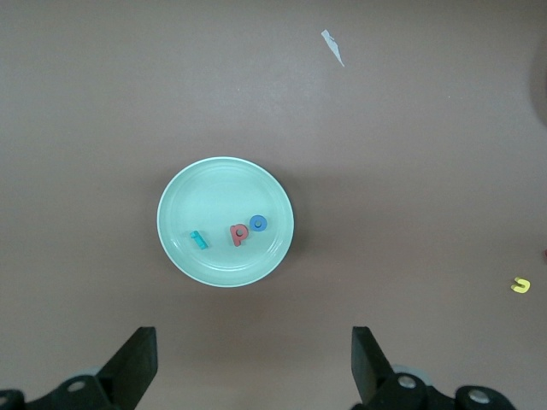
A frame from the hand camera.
| green plate pixel | (222, 184) |
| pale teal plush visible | false |
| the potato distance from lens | potato not found |
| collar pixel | no collar visible |
